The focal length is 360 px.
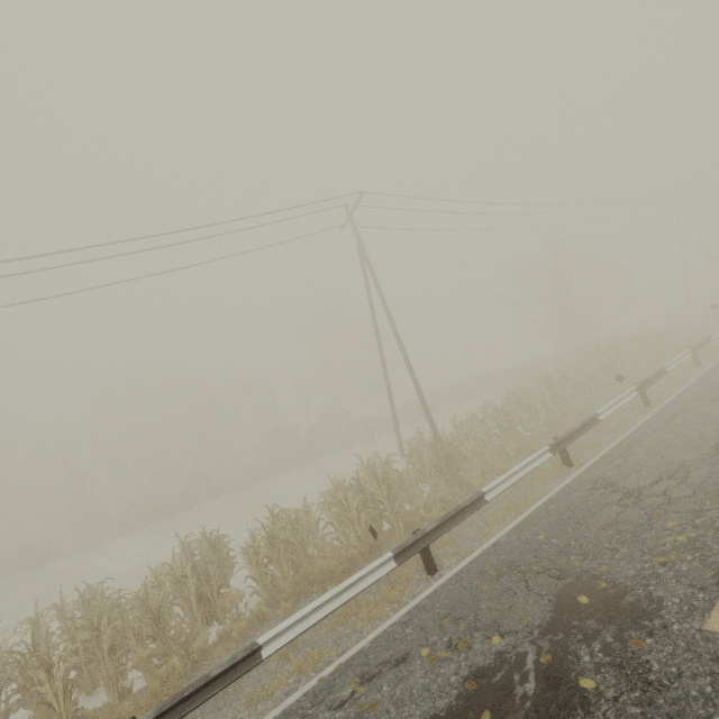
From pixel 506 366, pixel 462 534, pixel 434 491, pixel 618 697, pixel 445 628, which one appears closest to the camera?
pixel 618 697

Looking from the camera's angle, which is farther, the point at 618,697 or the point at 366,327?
the point at 366,327

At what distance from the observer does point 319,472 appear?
24.8 m

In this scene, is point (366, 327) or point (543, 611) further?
point (366, 327)

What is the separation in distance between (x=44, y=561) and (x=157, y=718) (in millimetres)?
31826

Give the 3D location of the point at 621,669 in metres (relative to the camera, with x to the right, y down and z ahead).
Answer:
(2.66, 3.13, 3.64)

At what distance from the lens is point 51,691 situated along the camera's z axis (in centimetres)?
598

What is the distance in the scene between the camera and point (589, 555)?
551 cm

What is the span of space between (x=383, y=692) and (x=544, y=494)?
5.71 metres

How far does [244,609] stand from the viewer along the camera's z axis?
9227 mm

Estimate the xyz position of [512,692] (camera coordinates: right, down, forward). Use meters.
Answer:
(1.63, 3.54, 3.82)

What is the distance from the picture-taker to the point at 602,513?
6492 mm

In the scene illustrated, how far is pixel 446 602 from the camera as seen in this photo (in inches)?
226

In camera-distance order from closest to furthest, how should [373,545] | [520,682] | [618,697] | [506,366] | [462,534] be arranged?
1. [618,697]
2. [520,682]
3. [462,534]
4. [373,545]
5. [506,366]

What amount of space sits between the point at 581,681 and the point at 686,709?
83cm

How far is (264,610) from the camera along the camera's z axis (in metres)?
7.60

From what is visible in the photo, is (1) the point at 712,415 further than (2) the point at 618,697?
Yes

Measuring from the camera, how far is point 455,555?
734 cm

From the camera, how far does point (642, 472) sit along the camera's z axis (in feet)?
24.4
